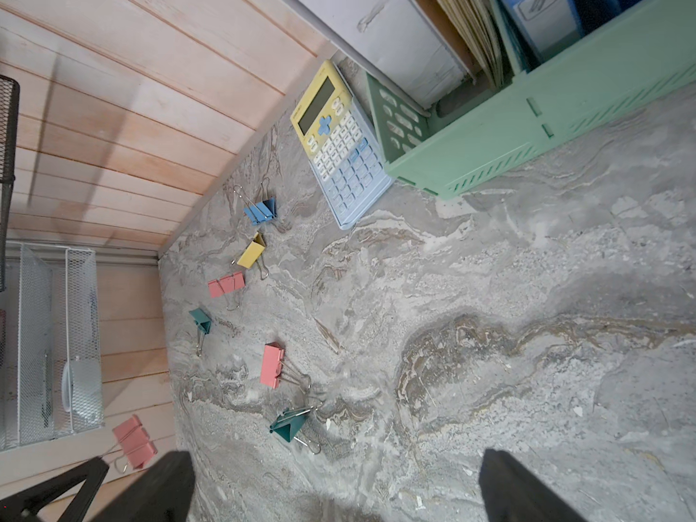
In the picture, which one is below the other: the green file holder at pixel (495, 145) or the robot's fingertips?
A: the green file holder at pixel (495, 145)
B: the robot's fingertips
B
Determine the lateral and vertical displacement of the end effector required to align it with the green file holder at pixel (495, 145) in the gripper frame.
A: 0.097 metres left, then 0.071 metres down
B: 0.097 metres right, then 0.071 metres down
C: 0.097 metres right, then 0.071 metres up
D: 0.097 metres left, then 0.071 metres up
C
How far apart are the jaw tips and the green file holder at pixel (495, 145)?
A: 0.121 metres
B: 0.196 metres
B
